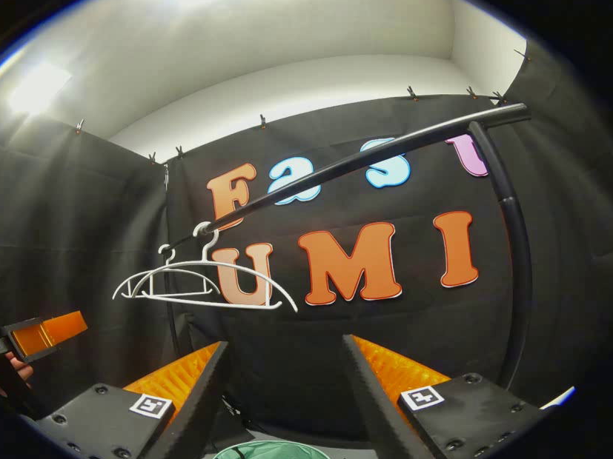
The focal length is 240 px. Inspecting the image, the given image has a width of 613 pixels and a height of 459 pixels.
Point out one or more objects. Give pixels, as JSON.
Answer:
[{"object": "hangers", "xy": [206, 287]}]

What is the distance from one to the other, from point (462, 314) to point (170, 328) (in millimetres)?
970

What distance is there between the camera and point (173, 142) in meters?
1.58

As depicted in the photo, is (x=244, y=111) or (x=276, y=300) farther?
(x=244, y=111)

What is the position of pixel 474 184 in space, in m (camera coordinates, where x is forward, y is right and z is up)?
(0.694, 0.608, 0.188)

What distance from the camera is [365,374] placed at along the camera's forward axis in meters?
0.10

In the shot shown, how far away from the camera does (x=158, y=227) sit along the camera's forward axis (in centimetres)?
99.3

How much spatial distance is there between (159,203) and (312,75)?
4.577ft

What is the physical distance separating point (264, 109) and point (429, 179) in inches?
47.43

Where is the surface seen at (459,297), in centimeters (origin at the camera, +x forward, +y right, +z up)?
(65.2, 51.9, -24.3)

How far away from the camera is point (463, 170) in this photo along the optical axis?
0.71 m

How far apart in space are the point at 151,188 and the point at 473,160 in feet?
4.67

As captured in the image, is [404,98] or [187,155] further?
[187,155]

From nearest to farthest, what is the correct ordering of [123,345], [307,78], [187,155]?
[123,345] → [187,155] → [307,78]

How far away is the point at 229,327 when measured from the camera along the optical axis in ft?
3.10

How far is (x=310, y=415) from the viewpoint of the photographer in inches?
31.20

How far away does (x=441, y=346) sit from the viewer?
2.104ft

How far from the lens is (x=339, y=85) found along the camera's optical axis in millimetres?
1302
